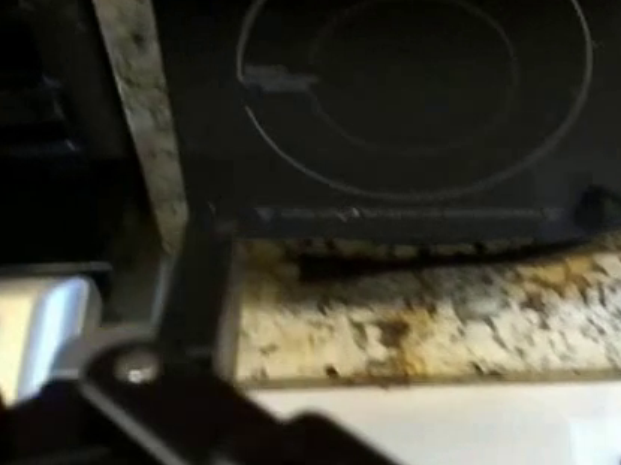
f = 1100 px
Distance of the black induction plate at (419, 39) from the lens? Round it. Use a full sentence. The camera sees the black induction plate at (419, 39) at a depth of 61 cm.
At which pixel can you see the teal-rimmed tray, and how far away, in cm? I can't answer that: there isn't a teal-rimmed tray in the photo.
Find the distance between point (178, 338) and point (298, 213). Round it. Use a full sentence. Going straight from point (178, 338) to point (298, 213) covers 59 cm.
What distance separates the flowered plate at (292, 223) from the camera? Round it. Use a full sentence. I can't answer that: there isn't a flowered plate in the photo.
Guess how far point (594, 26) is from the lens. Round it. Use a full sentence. Point (594, 26) appears at a camera distance of 61 cm.
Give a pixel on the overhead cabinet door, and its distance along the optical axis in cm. I can't see the overhead cabinet door here.
